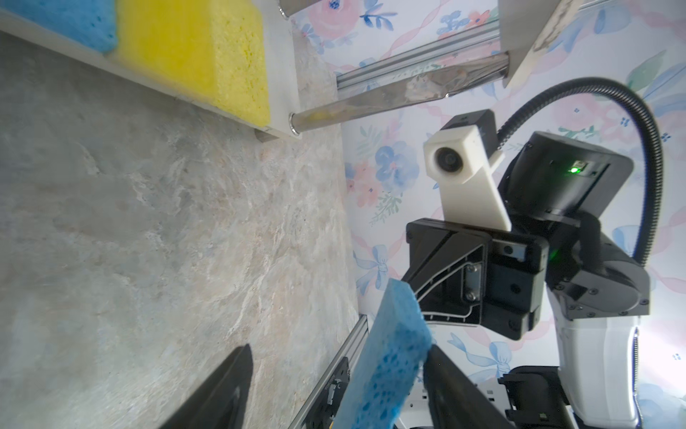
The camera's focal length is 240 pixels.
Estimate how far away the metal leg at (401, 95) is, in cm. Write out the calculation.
Actual size ≈ 3.1 cm
Edge pixels: (397, 81), (404, 106)
Apparent size = √((404 − 397)² + (106 − 81)²) = 26 px
Depth = focal length × actual size ÷ apparent size = 240 × 3.1 ÷ 26 = 28.6 cm
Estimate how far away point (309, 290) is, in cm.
48.9
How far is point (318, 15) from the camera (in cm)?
54.4
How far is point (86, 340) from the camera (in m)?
0.18
